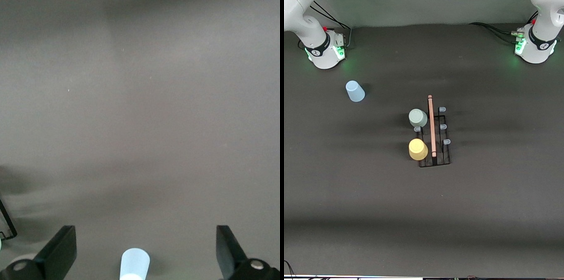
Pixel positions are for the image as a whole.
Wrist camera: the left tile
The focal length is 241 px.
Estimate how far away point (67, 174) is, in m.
0.585
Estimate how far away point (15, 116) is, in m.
0.550
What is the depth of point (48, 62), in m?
0.518
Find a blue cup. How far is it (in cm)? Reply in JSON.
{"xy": [134, 270], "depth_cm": 56.9}
